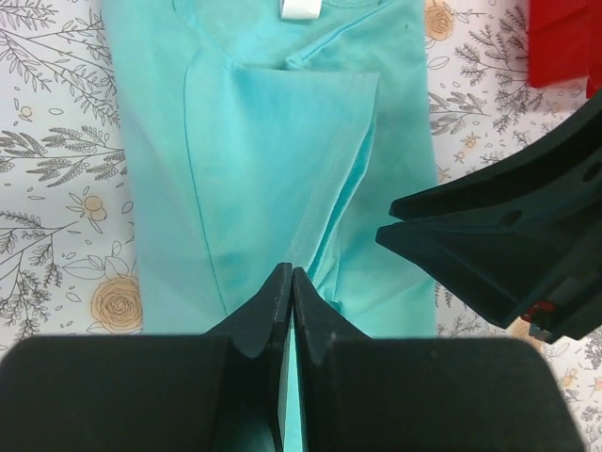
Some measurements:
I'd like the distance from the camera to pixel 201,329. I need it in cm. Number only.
25.4

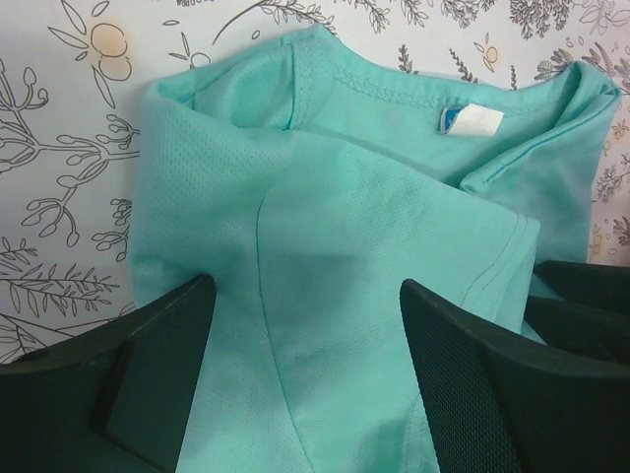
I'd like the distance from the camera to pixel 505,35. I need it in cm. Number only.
19.4

